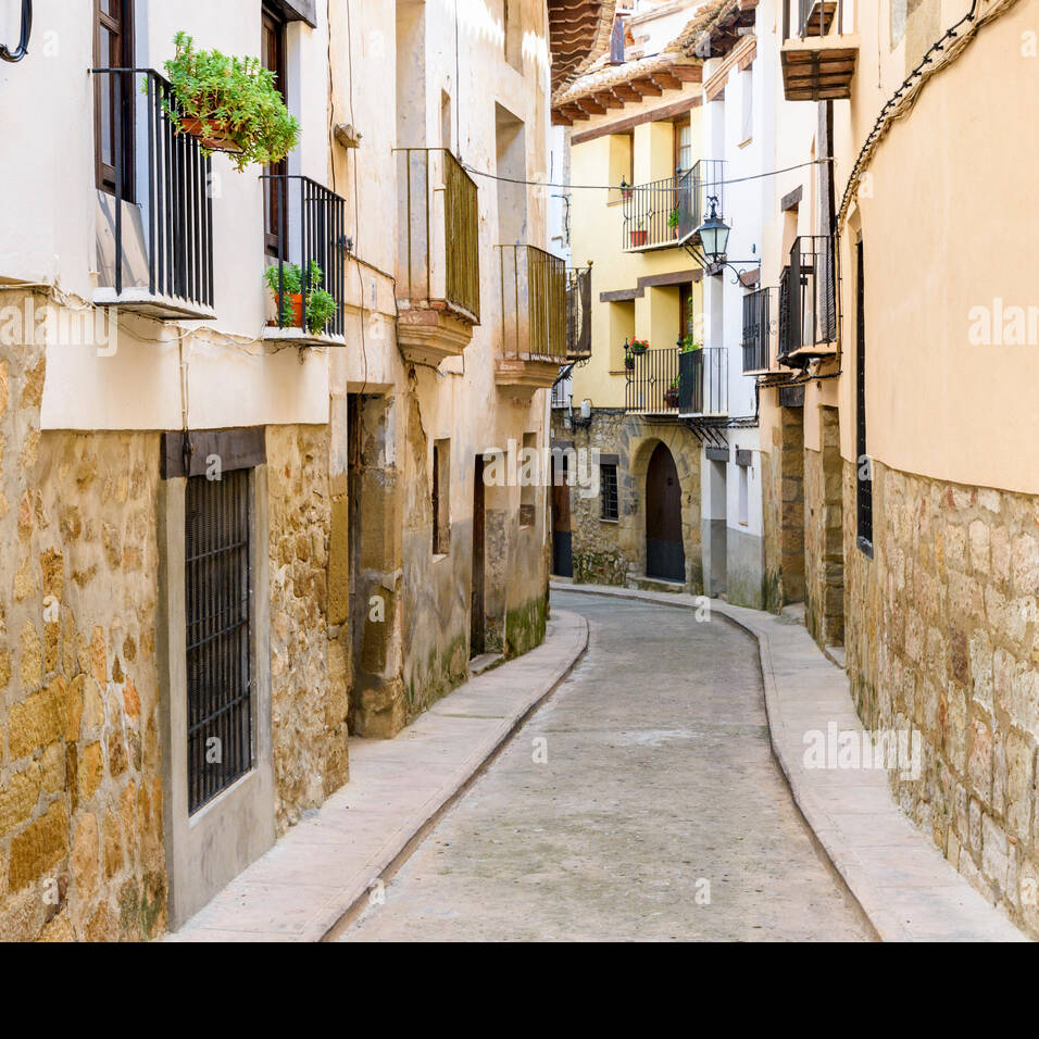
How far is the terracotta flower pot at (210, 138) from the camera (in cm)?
635.9
